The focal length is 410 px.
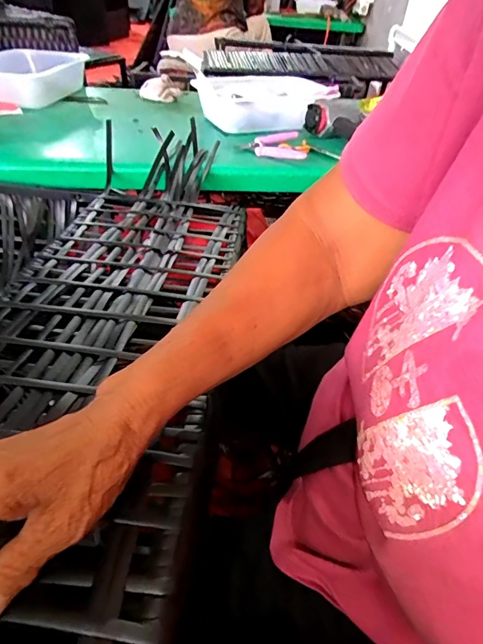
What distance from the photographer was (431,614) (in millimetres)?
191

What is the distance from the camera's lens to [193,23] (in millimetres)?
2256

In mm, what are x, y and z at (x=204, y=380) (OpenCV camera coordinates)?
(-24, 39, 265)

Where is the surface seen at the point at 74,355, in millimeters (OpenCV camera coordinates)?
(-146, 31, 355)

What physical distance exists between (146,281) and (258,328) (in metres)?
0.23

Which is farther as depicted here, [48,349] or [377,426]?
[48,349]

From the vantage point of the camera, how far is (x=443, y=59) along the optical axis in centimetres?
21.5

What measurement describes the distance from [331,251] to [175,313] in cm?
18.7

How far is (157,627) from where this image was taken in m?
0.19

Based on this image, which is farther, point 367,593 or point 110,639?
point 367,593

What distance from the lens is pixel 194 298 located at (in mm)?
452

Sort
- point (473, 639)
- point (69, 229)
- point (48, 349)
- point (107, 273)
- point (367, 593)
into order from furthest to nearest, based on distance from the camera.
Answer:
point (69, 229) → point (107, 273) → point (48, 349) → point (367, 593) → point (473, 639)

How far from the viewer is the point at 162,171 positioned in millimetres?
720

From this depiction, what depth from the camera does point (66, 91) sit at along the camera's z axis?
103.6 centimetres

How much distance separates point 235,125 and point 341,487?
0.79 metres

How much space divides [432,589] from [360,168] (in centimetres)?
23.9

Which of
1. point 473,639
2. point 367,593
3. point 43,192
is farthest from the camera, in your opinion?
point 43,192

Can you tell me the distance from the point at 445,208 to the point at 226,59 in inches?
58.95

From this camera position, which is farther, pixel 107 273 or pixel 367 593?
pixel 107 273

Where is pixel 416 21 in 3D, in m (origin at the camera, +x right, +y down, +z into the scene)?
(0.659, -1.121, 1.676)

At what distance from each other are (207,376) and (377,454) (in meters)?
0.11

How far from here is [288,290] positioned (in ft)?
0.98

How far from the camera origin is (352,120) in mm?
900
